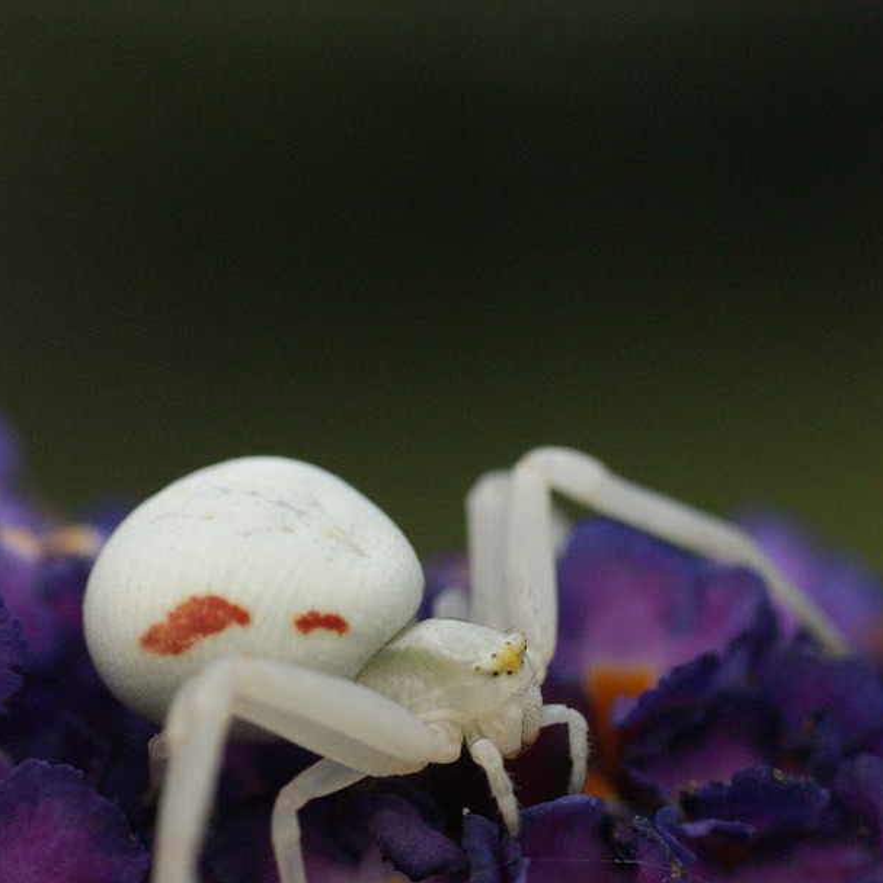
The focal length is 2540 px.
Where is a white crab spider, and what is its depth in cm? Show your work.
Position in the image: (341, 653)
Endpoints: (156, 749), (665, 498)
Size in pixels = sqrt((665 - 156)^2 + (749 - 498)^2) = 568 px
Physical size ≈ 1.3 cm
Depth = focal length * physical size / size in pixels = 2540 * 1.3 / 568 = 5.8 cm
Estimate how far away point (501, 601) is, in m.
0.065
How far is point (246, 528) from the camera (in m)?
0.057
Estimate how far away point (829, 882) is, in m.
0.058
